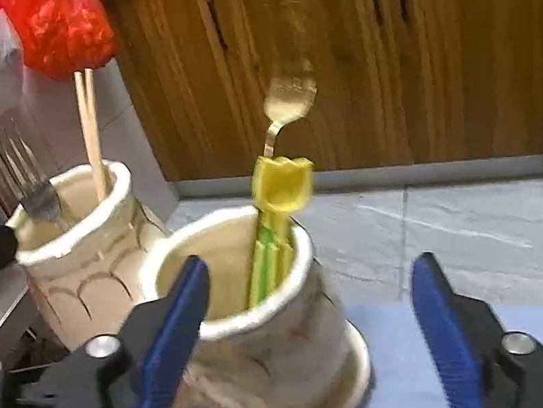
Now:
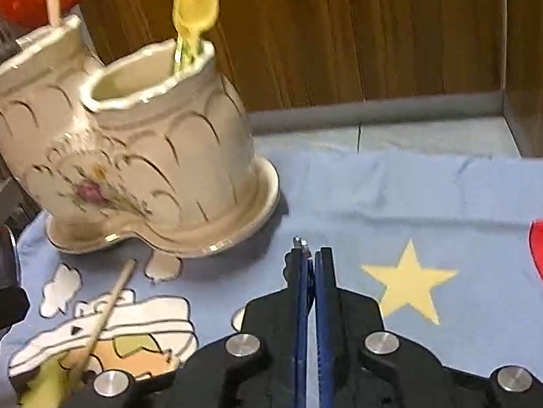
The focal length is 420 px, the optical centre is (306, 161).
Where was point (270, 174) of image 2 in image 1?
[361, 352]
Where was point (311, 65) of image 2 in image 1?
[358, 127]
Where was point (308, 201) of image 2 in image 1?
[397, 375]
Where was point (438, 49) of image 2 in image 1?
[489, 111]
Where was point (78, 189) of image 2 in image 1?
hidden
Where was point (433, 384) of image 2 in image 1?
on the gripper
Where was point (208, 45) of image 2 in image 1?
[301, 237]
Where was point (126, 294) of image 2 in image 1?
out of view
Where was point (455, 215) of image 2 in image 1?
out of view
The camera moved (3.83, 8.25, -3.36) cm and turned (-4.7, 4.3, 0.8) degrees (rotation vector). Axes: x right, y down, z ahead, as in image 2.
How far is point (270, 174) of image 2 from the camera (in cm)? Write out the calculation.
In image 1: (361, 352)
Lens distortion: too large to triangulate
Depth by eye ≈ 27.7 cm
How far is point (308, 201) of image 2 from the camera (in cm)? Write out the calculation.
In image 1: (397, 375)
Lens distortion: too large to triangulate
Depth by eye ≈ 27.7 cm
